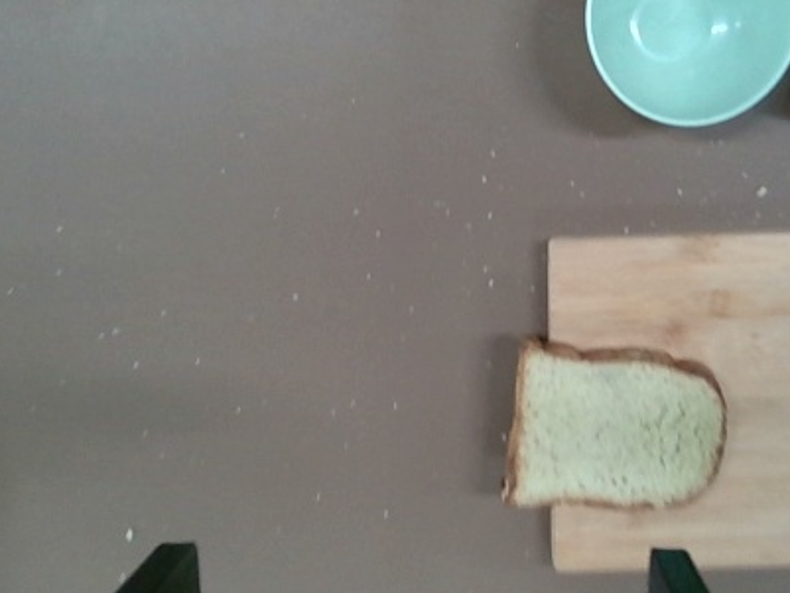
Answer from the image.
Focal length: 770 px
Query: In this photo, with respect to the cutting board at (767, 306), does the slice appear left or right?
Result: left
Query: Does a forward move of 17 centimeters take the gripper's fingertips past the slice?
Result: Nope
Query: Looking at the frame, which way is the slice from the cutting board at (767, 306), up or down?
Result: down
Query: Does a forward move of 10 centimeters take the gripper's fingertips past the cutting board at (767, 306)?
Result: Nope
